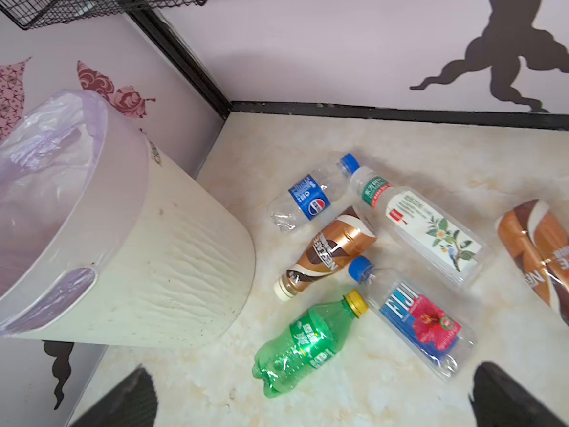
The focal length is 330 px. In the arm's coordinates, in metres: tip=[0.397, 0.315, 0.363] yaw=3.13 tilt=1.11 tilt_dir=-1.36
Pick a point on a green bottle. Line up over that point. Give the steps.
Green bottle: pixel (311, 341)
Going straight down, the gripper lands at: (439, 418)
Error right in the image ≈ -0.124 m
Error up in the image ≈ 0.075 m
Image right, in the arm's axes = (cos(yaw), sin(yaw)) = (cos(3.13), sin(3.13)) = (-1.000, 0.012)
Image up, in the arm's axes = (-sin(yaw), cos(yaw)) = (-0.012, -1.000)
Move = error right · image right + error up · image up = -0.124 · (-1.000, 0.012) + 0.075 · (-0.012, -1.000) = (0.123, -0.076) m
Target = tip + move = (0.397, 0.315) + (0.123, -0.076) = (0.520, 0.239) m
Distance to move = √(0.123² + (-0.076)²) = 0.145 m
Lined up already (within 0.02 m)? 0.145 ≥ 0.02, so no
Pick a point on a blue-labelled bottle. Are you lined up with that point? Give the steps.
Blue-labelled bottle: pixel (317, 190)
Going straight down, the gripper lands at: (439, 418)
Error right in the image ≈ -0.110 m
Error up in the image ≈ 0.274 m
Image right, in the arm's axes = (cos(yaw), sin(yaw)) = (cos(3.13), sin(3.13)) = (-1.000, 0.012)
Image up, in the arm's axes = (-sin(yaw), cos(yaw)) = (-0.012, -1.000)
Move = error right · image right + error up · image up = -0.110 · (-1.000, 0.012) + 0.274 · (-0.012, -1.000) = (0.107, -0.275) m
Target = tip + move = (0.397, 0.315) + (0.107, -0.275) = (0.504, 0.040) m
Distance to move = √(0.107² + (-0.275)²) = 0.295 m
Lined up (within 0.02 m)? 0.295 ≥ 0.02, so no
